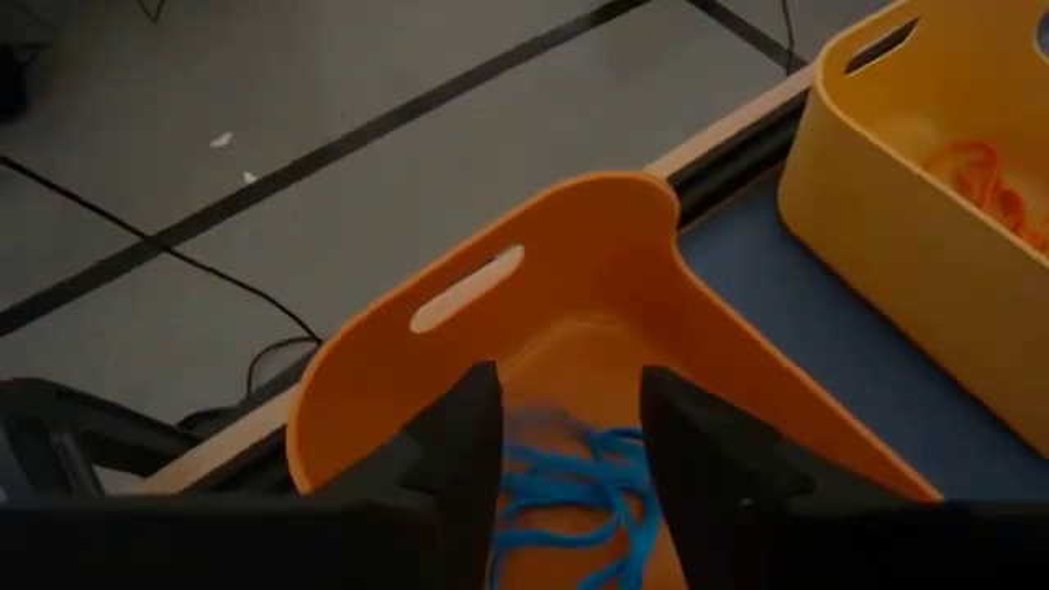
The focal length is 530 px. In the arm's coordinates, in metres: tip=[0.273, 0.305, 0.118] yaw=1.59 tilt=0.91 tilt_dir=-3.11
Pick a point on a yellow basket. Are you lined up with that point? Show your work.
Yellow basket: pixel (941, 267)
Spot straight below the gripper: (561, 503)
Gap right in the picture ≈ 0.140 m
Gap up in the picture ≈ 0.071 m
Picture right, in the arm's axes = (cos(yaw), sin(yaw)) = (cos(1.59), sin(1.59)) = (-0.019, 1.000)
Picture up, in the arm's axes = (-sin(yaw), cos(yaw)) = (-1.000, -0.019)
Move = gap right * picture right + gap up * picture up = 0.140 * (-0.019, 1.000) + 0.071 * (-1.000, -0.019) = (-0.074, 0.139) m
Goal = tip + move = (0.273, 0.305) + (-0.074, 0.139) = (0.199, 0.444) m
Distance to move = sqrt((-0.074)^2 + 0.139^2) = 0.157 m
Lined up (within 0.02 m)? 0.157 >= 0.02, so no
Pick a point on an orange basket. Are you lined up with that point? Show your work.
Orange basket: pixel (584, 304)
Spot straight below the gripper: (561, 503)
Gap right in the picture ≈ 0.012 m
Gap up in the picture ≈ 0.079 m
Picture right, in the arm's axes = (cos(yaw), sin(yaw)) = (cos(1.59), sin(1.59)) = (-0.019, 1.000)
Picture up, in the arm's axes = (-sin(yaw), cos(yaw)) = (-1.000, -0.019)
Move = gap right * picture right + gap up * picture up = 0.012 * (-0.019, 1.000) + 0.079 * (-1.000, -0.019) = (-0.079, 0.010) m
Goal = tip + move = (0.273, 0.305) + (-0.079, 0.010) = (0.194, 0.315) m
Distance to move = sqrt((-0.079)^2 + 0.010^2) = 0.080 m
Lined up (within 0.02 m)? 0.080 >= 0.02, so no
